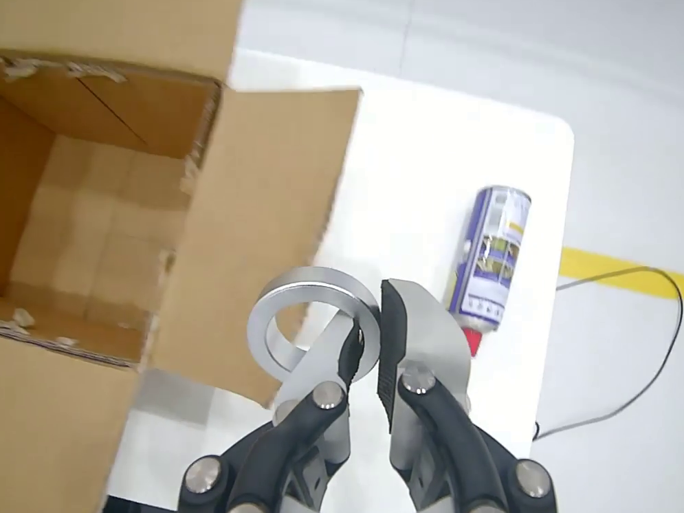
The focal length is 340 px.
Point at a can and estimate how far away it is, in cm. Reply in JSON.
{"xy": [494, 254], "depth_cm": 37.3}
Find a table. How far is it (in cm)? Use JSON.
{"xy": [430, 152], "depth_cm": 44.6}
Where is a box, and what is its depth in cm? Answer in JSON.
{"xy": [273, 201], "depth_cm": 24.3}
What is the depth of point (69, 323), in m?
0.346
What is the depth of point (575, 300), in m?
1.042
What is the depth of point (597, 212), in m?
1.098
